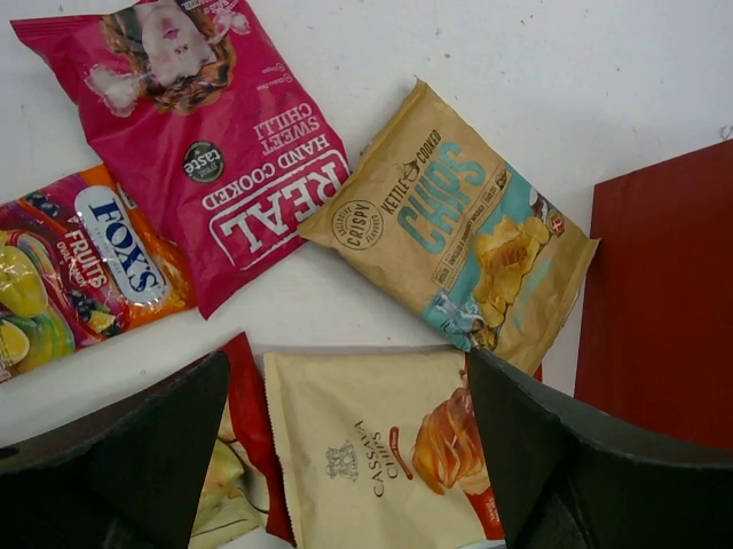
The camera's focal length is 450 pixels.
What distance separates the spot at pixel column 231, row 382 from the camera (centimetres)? 36.2 centimetres
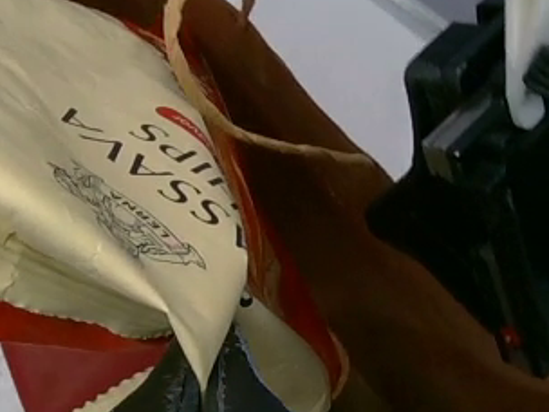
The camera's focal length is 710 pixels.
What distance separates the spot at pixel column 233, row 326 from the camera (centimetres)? 13.6 centimetres
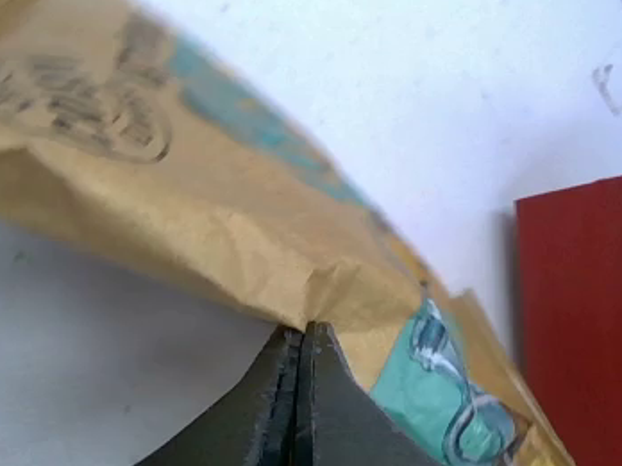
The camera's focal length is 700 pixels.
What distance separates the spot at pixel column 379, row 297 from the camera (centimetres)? 15.5 centimetres
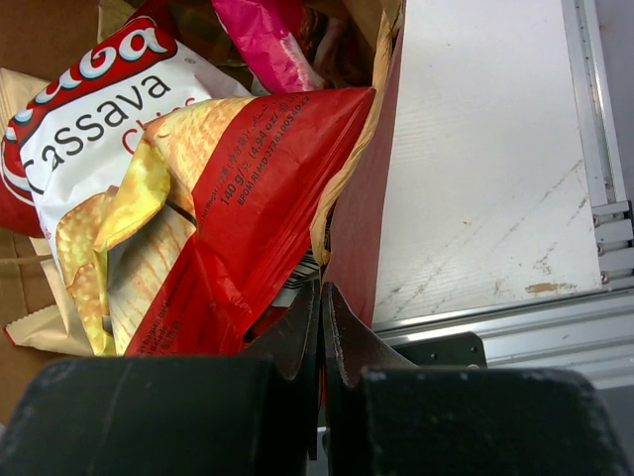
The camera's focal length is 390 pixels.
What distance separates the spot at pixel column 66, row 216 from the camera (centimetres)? 16.5 centimetres
